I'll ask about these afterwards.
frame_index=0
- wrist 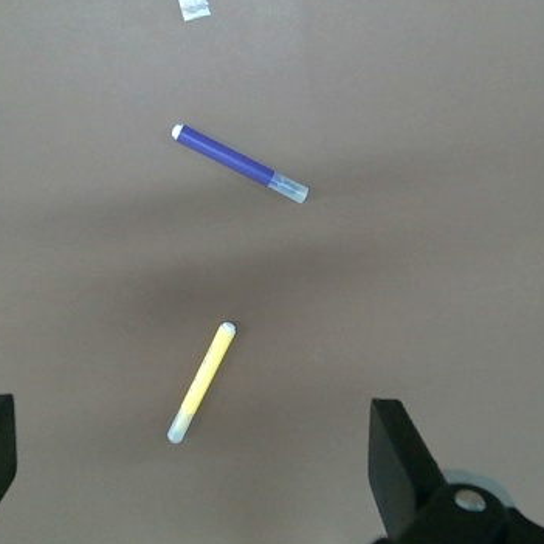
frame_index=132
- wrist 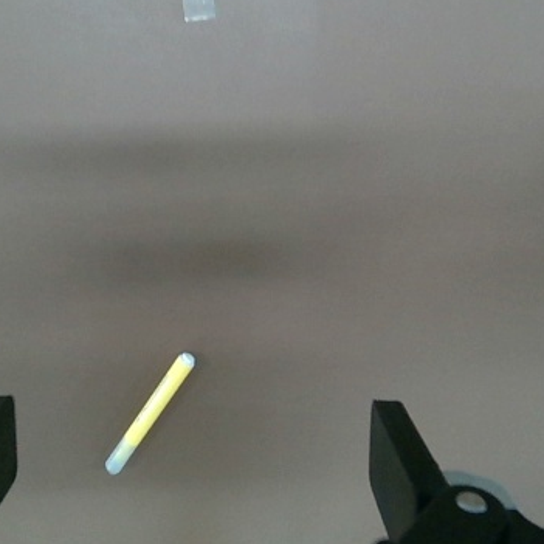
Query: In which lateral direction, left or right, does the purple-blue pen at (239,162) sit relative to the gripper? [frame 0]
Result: Right.
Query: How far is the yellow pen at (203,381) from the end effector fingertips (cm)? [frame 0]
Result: 43.0 cm.
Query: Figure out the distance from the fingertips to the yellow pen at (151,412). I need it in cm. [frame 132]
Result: 39.3 cm.
